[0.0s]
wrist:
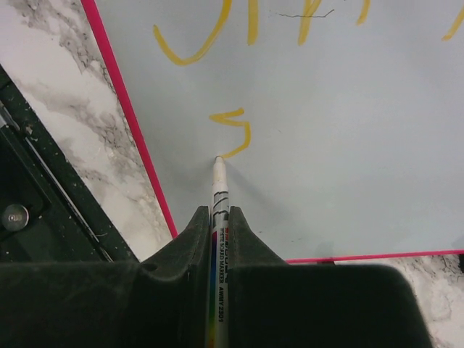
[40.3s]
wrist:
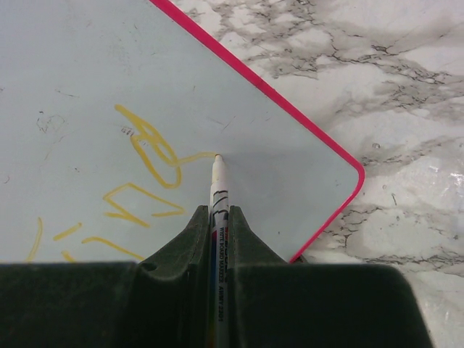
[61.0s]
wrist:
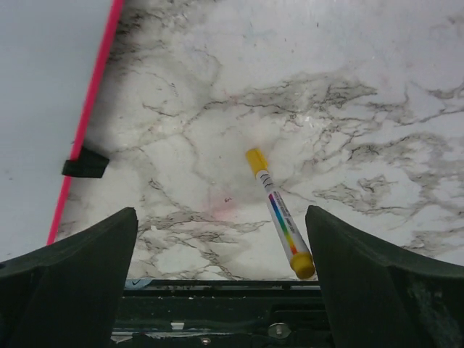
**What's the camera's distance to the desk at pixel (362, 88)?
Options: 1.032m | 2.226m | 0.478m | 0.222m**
0.222m

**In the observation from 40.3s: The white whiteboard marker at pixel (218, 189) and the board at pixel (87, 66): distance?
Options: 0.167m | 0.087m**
0.087m

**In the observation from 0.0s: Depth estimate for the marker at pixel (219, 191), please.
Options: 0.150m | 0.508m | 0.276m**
0.150m

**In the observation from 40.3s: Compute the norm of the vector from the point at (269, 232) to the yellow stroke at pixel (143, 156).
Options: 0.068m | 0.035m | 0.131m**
0.131m

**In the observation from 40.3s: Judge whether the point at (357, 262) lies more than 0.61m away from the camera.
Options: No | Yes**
No

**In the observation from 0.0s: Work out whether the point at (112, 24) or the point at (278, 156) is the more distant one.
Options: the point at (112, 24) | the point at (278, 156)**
the point at (278, 156)

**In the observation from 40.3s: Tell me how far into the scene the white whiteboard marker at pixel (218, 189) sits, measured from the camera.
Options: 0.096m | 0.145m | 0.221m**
0.145m

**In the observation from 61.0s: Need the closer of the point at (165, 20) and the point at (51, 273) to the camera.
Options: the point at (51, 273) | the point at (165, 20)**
the point at (51, 273)

